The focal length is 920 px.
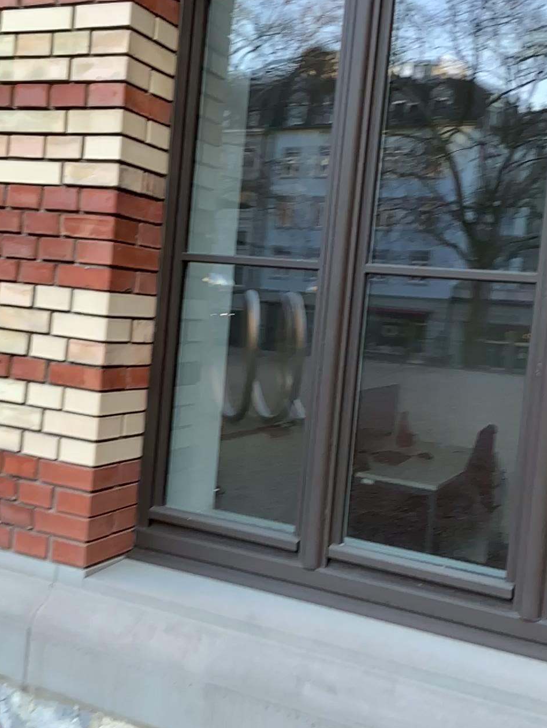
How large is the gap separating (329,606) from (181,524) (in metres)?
0.56

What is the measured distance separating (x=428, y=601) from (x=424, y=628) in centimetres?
9

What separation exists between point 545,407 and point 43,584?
1.43 metres

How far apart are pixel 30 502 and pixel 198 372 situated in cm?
75

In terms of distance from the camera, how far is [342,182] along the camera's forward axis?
8.04 ft

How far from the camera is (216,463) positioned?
325 centimetres

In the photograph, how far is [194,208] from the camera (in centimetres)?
293

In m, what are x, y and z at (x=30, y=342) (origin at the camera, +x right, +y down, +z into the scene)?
(-0.70, -0.06, 2.62)

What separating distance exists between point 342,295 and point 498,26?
6.04 feet

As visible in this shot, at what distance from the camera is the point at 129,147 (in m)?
2.52

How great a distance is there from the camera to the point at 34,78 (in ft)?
8.45

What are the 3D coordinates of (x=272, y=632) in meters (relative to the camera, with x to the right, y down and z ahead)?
(0.00, 0.66, 2.29)

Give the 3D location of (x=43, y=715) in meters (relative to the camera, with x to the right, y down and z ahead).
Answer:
(-0.61, 0.93, 2.47)

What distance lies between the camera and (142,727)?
2325 mm

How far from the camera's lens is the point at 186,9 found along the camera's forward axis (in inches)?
102

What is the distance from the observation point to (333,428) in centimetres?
246

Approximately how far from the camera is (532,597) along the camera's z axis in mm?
2248

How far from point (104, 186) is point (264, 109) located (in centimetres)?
241
